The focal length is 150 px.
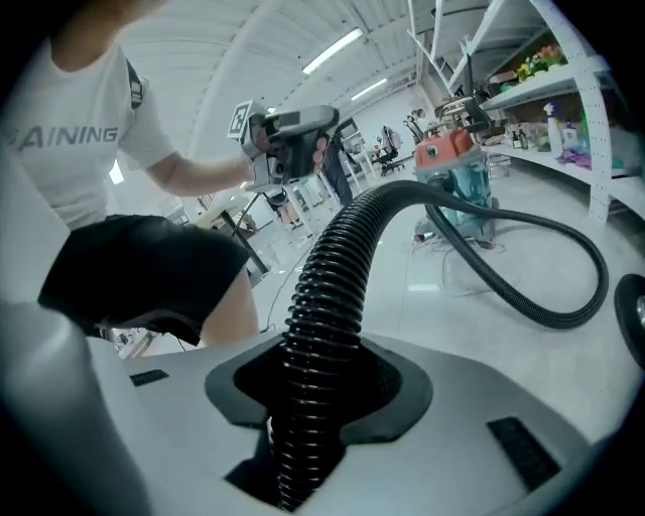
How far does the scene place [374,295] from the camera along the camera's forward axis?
543 millimetres

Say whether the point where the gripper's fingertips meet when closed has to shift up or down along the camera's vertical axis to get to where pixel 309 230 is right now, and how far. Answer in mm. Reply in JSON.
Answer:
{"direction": "up", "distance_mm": 324}

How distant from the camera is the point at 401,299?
458mm

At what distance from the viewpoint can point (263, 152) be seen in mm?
197

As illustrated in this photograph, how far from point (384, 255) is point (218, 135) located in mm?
4350

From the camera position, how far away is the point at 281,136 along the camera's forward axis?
0.589ft

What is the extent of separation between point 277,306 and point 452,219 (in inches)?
37.86

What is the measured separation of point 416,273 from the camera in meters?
0.52

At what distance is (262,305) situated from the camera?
94.8 cm

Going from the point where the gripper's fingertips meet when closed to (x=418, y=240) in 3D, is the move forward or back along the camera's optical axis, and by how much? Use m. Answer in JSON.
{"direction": "forward", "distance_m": 0.550}

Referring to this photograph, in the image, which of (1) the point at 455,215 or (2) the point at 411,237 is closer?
(1) the point at 455,215

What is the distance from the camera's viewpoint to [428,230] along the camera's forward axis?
1.968ft

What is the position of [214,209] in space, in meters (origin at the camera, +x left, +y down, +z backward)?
(0.806, -0.343, -1.030)

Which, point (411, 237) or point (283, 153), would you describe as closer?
point (283, 153)

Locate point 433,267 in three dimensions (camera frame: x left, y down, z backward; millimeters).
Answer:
(-428, 53, -486)

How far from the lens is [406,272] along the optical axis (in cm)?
54.9

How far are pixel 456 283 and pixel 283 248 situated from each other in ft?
6.36

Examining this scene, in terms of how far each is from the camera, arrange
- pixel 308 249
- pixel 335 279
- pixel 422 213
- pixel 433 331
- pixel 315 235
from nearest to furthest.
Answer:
pixel 335 279, pixel 433 331, pixel 422 213, pixel 308 249, pixel 315 235

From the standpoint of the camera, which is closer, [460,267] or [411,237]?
[460,267]

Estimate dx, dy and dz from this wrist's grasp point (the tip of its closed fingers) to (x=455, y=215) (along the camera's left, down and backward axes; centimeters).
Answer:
(-55.4, -20.6, -37.5)

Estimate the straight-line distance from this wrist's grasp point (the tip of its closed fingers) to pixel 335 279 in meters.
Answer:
0.05

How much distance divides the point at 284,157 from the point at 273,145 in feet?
0.08

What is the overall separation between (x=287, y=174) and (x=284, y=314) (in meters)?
0.68

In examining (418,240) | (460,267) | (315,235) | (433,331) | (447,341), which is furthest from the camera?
(315,235)

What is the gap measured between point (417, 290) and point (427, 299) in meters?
0.05

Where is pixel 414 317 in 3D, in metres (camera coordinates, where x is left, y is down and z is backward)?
(-0.279, 0.187, -0.379)

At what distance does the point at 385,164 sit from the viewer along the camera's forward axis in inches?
146.96
